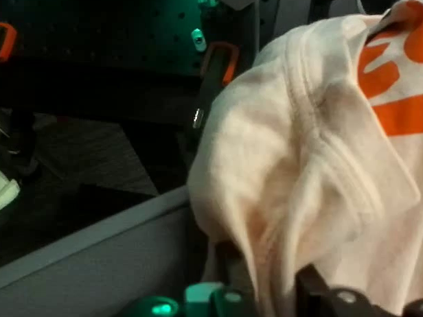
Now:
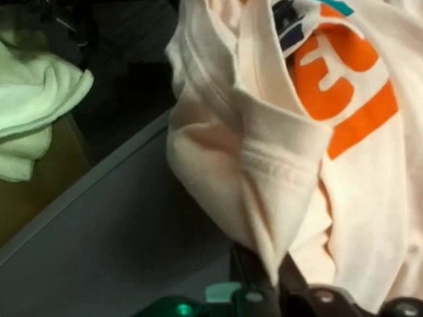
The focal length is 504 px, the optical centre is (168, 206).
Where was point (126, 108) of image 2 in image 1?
[69, 227]
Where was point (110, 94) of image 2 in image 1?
[54, 209]
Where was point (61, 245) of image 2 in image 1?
out of view
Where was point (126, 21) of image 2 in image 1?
[88, 143]
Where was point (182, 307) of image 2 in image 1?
on the gripper
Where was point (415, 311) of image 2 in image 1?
on the gripper
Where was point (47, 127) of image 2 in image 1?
out of view
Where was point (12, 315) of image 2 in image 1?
out of view
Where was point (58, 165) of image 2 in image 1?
out of view
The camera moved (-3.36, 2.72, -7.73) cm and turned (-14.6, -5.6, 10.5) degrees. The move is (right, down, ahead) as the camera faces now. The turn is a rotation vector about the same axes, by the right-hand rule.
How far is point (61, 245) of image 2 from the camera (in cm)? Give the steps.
In image 1: out of view, so can't triangulate
Depth by eye ~ 31.8 cm
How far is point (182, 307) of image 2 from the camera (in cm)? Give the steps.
In image 1: it moves with the camera, so can't triangulate
Depth by eye ~ 12.2 cm
